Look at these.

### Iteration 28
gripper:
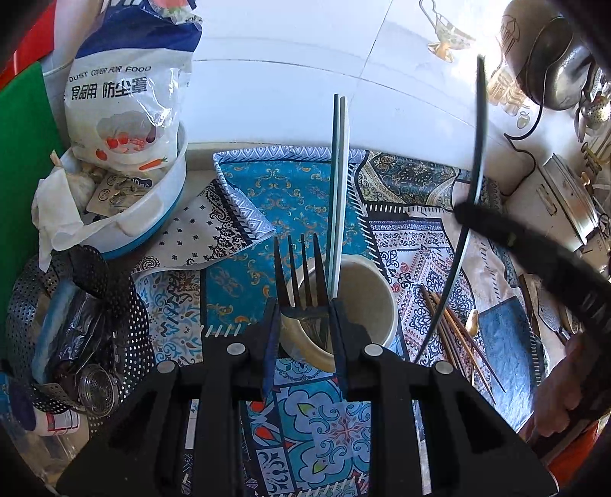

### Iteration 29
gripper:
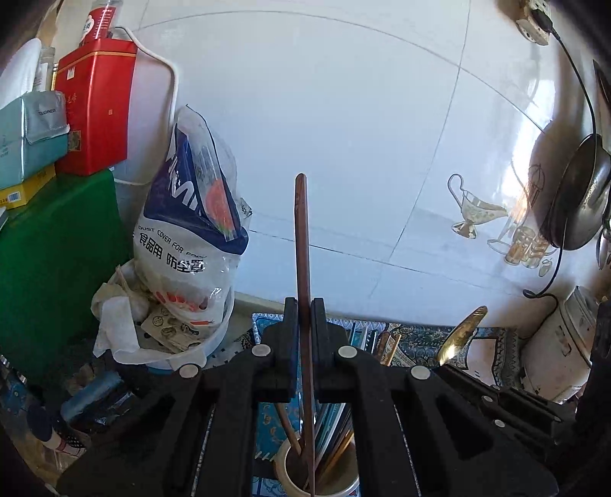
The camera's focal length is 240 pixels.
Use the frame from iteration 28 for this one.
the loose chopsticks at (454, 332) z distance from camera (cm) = 27.8
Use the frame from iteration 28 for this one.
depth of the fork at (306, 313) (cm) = 12.1
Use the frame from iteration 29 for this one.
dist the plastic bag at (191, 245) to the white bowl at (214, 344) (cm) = 13.9
